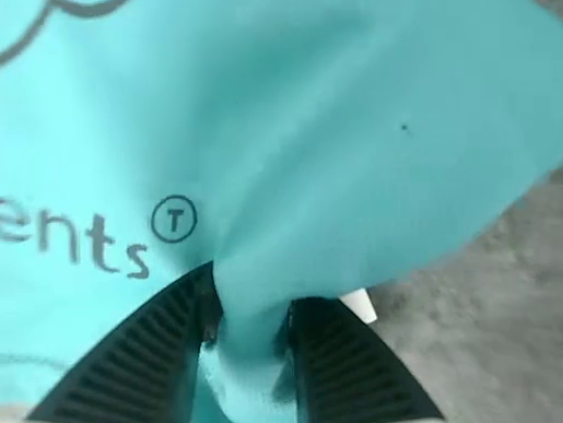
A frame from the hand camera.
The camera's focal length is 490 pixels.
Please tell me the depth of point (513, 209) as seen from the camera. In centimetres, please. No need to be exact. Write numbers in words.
fifteen centimetres
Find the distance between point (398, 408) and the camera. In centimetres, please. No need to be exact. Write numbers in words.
nine centimetres
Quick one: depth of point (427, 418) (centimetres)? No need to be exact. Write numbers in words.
eight centimetres
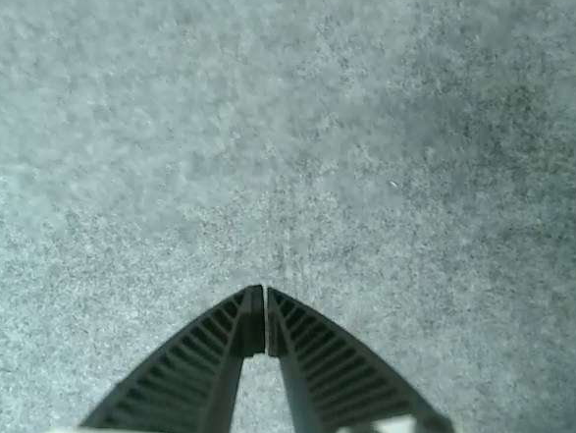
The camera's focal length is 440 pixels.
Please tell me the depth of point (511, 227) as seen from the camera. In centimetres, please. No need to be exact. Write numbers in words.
twenty-six centimetres
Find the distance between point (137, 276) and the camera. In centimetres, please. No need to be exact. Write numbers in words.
thirty-one centimetres
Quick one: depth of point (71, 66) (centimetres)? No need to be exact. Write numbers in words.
thirty-two centimetres
